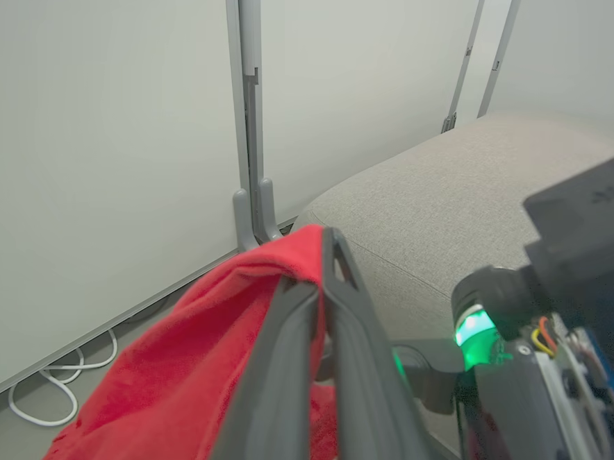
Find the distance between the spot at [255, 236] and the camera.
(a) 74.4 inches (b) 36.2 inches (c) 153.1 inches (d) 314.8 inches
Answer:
b
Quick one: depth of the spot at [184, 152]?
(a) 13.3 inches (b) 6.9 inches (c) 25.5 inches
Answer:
c
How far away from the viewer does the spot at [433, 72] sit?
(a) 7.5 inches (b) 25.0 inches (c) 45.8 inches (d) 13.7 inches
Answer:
c
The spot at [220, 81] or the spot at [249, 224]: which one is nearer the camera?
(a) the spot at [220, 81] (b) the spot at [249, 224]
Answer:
a
